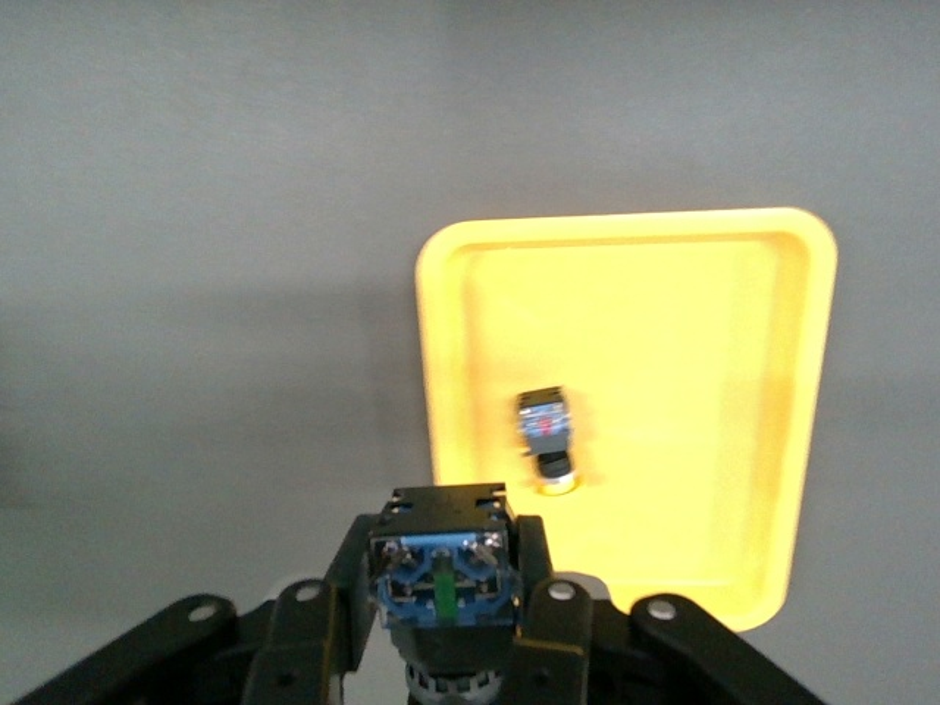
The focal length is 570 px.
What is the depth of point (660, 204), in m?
0.379
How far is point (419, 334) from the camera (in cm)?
42.5
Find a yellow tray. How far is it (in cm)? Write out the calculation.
Pixel: (677, 323)
Edge pixels: (429, 419), (811, 419)
Span in the image = 811 - 429 = 382 px
Physical span ≈ 26.7 cm
Distance = focal length · physical span / span in the image = 570 · 26.7 / 382 = 39.8 cm
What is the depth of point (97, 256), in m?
0.429
